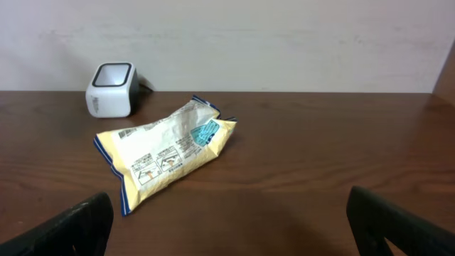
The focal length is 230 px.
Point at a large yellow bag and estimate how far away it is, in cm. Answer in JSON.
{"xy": [152, 152], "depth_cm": 31.7}
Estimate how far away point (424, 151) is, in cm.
38.5
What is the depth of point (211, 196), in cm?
30.5
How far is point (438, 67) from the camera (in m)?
0.557
